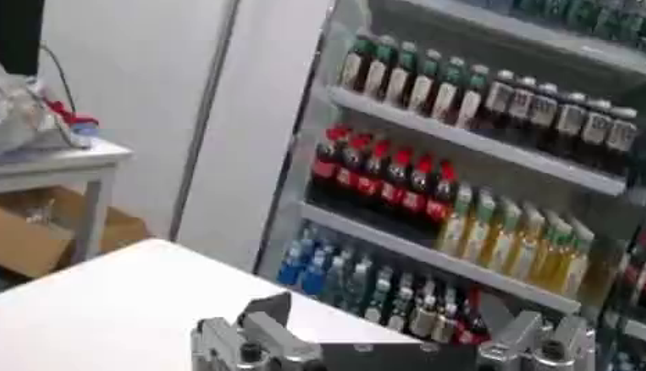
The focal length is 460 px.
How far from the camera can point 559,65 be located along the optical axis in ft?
4.977

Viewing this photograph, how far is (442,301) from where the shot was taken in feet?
4.567

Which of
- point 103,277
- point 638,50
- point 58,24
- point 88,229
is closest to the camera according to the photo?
point 103,277

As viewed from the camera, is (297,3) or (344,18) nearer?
(344,18)

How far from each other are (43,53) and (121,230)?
95.8cm

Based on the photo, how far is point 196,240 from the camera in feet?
7.265

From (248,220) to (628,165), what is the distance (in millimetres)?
1532

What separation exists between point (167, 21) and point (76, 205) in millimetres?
986

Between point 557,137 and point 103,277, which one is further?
point 557,137

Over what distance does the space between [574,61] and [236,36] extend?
140.2 cm

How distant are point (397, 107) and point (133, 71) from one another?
4.708 ft

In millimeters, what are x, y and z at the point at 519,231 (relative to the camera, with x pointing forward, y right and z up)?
(1304, 580, -137)

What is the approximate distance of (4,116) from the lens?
0.795 meters

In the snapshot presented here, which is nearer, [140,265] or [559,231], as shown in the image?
[140,265]

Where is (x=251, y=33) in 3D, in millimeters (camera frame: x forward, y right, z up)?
(2076, -313, 676)

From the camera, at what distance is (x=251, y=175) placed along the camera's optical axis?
2124mm

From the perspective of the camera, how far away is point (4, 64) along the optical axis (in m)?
1.097

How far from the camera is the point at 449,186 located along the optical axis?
52.80 inches

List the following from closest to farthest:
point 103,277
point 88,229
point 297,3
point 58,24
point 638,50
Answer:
point 103,277
point 88,229
point 638,50
point 297,3
point 58,24

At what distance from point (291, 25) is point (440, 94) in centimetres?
95.5

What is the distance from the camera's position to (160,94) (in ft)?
7.227

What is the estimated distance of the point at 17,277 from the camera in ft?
6.756

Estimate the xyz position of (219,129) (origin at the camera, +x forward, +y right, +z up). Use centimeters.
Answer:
(214.3, -46.7, 25.6)
